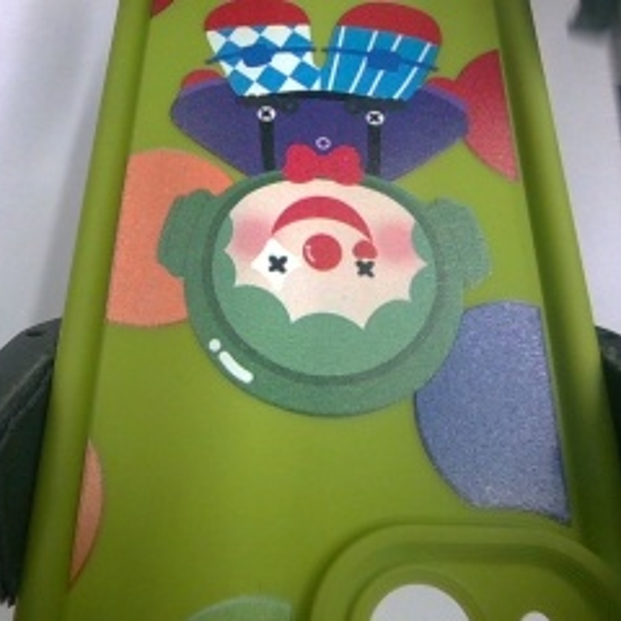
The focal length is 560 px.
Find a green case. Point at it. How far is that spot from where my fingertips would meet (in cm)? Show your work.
Where the fingertips would meet: pixel (312, 342), depth ~ 11.2 cm
Green case: pixel (332, 443), depth ~ 6.9 cm
Forward = object depth - fingertip depth = 6.9 - 11.2 = -4.3 cm
Right of the fingertips ~ -0.2 cm
Down from the fingertips ~ 1.0 cm
Total distance = sqrt(forward**2 + right**2 + down**2) = sqrt((-4.3)**2 + (-0.2)**2 + 1.0**2) = 4.4 cm
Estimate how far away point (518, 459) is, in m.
0.068
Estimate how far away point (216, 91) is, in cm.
8.8
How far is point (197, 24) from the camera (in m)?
0.094
